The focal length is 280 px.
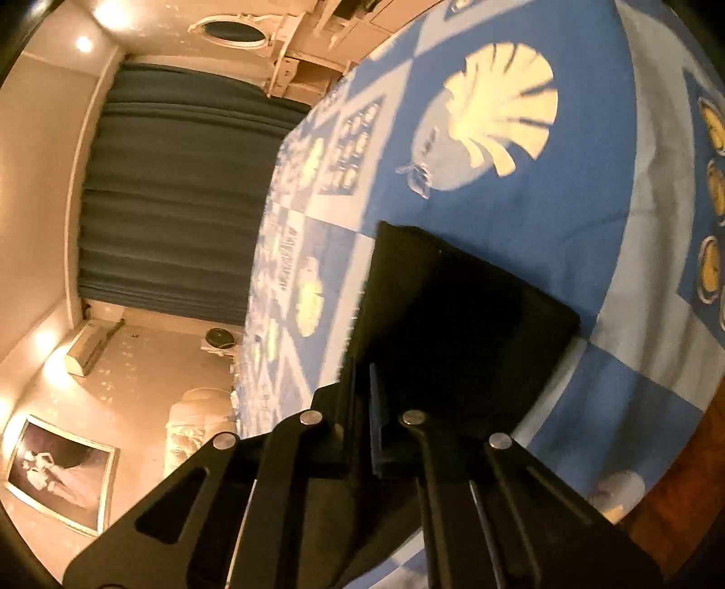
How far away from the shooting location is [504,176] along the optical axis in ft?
0.452

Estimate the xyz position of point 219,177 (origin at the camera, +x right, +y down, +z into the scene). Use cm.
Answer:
(-151.6, -121.6, 248.5)

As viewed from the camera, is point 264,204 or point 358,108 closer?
point 358,108

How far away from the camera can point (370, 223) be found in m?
0.269

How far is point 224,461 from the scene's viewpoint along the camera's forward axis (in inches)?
2.23

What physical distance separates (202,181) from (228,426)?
7.808 feet

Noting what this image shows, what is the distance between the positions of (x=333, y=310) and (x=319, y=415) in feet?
0.803

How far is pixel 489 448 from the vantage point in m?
0.062

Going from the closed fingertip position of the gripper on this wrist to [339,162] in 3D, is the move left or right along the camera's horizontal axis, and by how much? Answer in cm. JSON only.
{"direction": "left", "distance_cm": 3.6}

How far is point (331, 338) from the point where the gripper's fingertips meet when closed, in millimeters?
193

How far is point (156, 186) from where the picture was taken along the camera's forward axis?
2217mm

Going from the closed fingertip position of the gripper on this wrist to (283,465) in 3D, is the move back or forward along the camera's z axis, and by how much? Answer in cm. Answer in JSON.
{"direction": "back", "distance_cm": 7.2}

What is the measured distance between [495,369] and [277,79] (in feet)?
8.814

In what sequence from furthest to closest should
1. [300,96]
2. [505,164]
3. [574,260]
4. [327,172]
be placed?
[300,96] > [327,172] > [505,164] > [574,260]

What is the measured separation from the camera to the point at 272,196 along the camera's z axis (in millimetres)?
1268

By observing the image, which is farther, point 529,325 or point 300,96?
point 300,96

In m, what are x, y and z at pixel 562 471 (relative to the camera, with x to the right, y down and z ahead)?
(0.092, 0.083, 0.084)

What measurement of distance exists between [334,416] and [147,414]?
267.8 centimetres

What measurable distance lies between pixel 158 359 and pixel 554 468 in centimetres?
329.1

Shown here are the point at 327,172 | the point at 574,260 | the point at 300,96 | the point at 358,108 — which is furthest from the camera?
the point at 300,96

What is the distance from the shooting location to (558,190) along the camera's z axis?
0.351 feet

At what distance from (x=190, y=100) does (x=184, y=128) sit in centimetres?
34.5

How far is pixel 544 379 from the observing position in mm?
106

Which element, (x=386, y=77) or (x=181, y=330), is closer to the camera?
(x=386, y=77)

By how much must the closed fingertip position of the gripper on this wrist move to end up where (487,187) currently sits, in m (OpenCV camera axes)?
(0.075, -0.100, 0.020)

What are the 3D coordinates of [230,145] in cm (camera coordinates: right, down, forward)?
(-139.7, -155.6, 240.8)

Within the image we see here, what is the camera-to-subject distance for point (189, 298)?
9.202 feet
